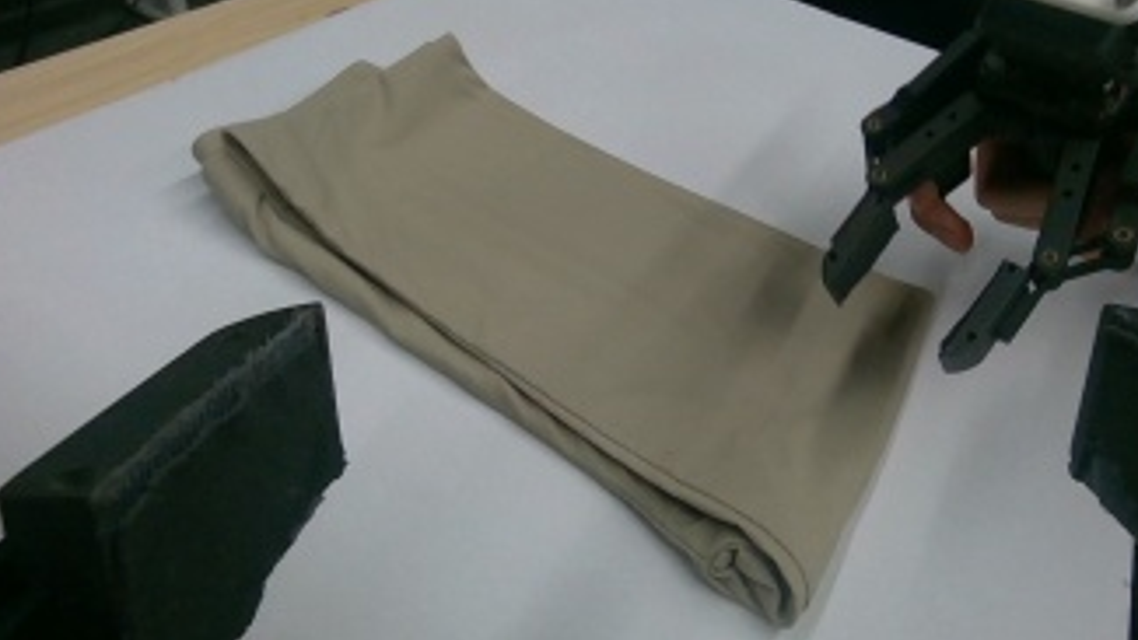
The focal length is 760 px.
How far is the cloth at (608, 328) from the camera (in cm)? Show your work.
Real size ≈ 31.4 cm
Endpoints: (228, 126), (876, 472)
Size in pixels = √((876 - 228)² + (472 - 126)²) = 735 px
Depth = focal length · real size / size in pixels = 760 · 31.4 / 735 = 32.5 cm
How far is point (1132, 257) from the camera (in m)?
0.24
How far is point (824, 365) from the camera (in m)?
0.32
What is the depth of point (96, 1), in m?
1.70
